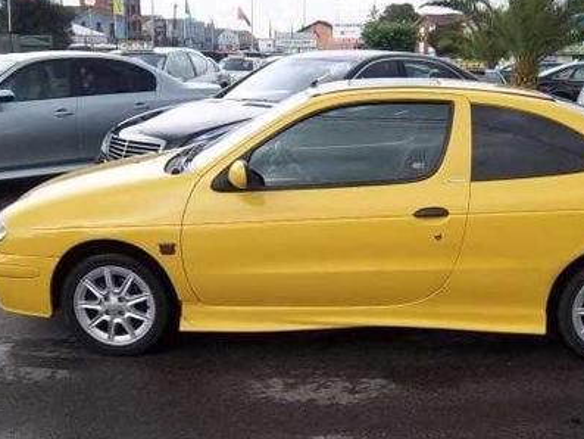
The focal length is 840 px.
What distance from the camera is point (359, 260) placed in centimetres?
454

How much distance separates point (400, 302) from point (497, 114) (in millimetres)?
1175

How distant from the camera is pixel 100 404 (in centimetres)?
427

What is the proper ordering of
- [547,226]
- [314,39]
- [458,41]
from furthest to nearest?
[314,39] > [458,41] > [547,226]

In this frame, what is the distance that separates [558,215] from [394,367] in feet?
4.04

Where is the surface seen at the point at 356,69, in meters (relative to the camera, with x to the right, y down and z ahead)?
(0.72, -1.64, 9.35)

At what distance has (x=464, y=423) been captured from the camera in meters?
4.02

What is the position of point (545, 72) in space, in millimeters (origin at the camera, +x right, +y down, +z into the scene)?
(6924, -4009, 22924)

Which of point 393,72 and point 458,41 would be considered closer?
point 393,72

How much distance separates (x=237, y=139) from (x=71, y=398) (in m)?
1.66

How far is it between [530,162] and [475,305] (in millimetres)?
841

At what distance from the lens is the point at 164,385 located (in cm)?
449

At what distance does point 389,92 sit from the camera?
187 inches

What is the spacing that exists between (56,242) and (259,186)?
1168mm

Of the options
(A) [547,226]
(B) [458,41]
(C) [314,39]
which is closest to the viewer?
(A) [547,226]

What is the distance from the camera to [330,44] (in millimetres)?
75198

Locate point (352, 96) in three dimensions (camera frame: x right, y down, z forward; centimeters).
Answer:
(34, -69, 476)

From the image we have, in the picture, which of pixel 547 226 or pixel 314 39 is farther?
pixel 314 39

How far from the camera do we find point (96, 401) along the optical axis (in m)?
4.31

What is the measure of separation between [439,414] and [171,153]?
252cm

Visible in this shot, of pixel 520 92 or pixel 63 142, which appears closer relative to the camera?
pixel 520 92

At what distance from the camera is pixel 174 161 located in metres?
5.23

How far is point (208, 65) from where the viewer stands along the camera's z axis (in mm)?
17714
